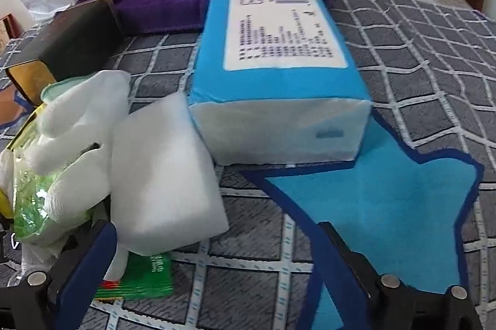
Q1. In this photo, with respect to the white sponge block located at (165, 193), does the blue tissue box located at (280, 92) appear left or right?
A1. right

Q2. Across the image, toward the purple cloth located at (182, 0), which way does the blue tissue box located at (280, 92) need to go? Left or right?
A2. left

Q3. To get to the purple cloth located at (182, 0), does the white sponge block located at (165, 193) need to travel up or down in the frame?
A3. up

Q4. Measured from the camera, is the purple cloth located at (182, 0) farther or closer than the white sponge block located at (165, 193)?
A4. farther

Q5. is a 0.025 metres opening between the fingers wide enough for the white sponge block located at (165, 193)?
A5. no

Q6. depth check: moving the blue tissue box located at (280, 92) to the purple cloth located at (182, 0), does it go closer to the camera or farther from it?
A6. farther

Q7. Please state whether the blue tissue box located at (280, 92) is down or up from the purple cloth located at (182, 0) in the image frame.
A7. down

